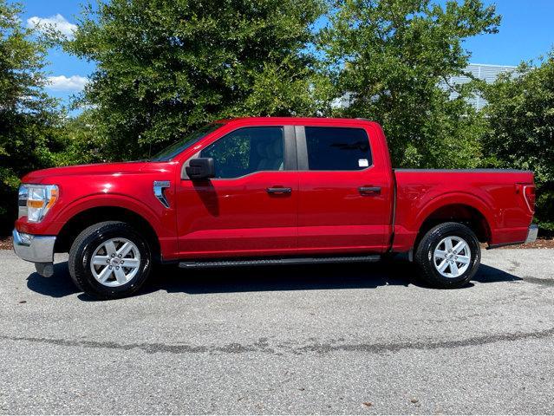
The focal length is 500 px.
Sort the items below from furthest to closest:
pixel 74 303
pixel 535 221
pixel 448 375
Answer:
pixel 535 221, pixel 74 303, pixel 448 375

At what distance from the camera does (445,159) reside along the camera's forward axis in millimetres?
8438

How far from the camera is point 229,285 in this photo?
596 cm

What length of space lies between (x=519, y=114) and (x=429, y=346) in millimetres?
7462

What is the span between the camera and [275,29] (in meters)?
8.55

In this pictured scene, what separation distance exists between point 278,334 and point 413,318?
1394mm

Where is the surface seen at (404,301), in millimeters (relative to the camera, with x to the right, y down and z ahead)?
(1392, 1018, 5422)

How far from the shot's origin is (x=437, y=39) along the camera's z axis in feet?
26.1

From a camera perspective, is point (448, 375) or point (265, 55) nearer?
point (448, 375)

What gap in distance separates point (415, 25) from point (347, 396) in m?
6.46

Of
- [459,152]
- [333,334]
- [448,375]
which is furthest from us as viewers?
[459,152]

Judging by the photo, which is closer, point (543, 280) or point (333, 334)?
point (333, 334)

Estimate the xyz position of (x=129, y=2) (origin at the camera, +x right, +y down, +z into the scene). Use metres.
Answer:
(-2.46, -3.44, 8.29)

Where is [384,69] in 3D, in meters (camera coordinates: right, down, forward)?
(1.68, -2.16, 7.76)

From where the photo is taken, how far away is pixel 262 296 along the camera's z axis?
550 cm

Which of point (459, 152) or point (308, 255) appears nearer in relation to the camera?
point (308, 255)

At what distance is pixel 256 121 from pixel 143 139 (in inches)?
131

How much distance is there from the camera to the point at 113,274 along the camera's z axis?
5258 mm

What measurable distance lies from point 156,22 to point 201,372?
246 inches

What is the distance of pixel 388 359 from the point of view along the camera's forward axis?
3.82 metres

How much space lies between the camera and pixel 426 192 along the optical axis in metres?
5.81

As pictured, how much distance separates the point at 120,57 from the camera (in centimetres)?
800

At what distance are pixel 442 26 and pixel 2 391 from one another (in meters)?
7.85
